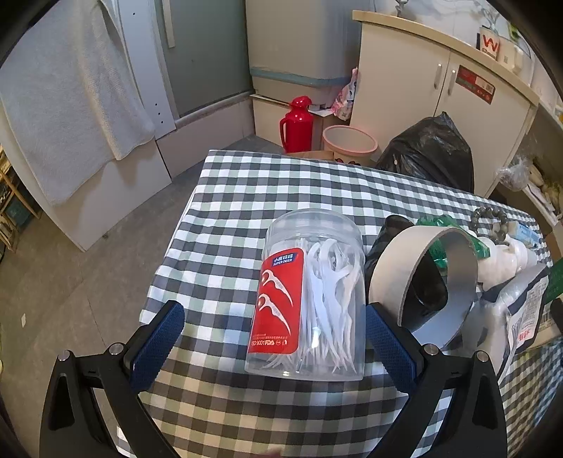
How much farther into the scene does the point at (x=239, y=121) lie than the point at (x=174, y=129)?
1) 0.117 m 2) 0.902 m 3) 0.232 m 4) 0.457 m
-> 3)
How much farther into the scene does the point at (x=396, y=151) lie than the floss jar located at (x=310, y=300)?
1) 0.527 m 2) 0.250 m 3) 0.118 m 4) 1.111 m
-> 1)
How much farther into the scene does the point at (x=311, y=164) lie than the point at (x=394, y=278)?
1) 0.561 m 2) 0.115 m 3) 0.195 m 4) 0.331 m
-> 2)
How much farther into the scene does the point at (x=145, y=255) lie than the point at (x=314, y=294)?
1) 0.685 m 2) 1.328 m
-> 1)
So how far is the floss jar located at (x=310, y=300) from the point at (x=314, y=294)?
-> 0.004 m.
